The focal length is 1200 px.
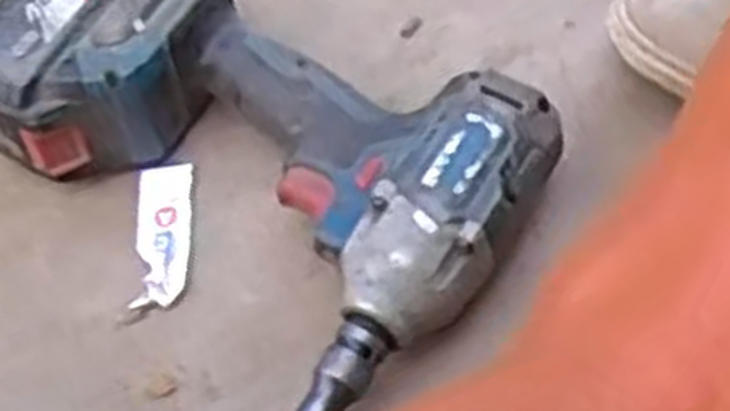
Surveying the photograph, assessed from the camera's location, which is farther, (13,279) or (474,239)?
(13,279)

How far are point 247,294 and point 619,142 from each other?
0.630 feet

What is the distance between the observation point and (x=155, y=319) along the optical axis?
52.6 cm

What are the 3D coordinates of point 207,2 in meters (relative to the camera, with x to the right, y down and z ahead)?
(-0.070, -0.090, 0.539)

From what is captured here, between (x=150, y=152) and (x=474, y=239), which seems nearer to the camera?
(x=474, y=239)

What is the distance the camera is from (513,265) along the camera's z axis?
524mm

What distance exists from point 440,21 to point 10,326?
0.26 m

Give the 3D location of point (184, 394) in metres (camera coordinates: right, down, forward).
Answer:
(-0.076, 0.080, 0.506)

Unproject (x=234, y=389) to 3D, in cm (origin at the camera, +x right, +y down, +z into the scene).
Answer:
(-5.6, 7.8, 51.0)

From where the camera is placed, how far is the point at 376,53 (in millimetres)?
609

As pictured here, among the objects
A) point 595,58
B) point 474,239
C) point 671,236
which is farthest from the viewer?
point 595,58

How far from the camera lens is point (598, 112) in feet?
1.89

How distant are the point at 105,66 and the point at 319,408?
17.5cm

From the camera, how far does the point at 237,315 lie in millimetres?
525

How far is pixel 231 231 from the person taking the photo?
1.798ft

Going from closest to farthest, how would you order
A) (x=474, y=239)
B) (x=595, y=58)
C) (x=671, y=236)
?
(x=671, y=236), (x=474, y=239), (x=595, y=58)

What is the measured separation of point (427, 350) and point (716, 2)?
0.698ft

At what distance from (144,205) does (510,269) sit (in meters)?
0.17

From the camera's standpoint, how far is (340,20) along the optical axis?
625mm

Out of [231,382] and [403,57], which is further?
[403,57]

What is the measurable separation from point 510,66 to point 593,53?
0.04 m

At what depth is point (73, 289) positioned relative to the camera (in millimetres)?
537

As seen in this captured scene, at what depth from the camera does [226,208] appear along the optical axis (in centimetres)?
55.4
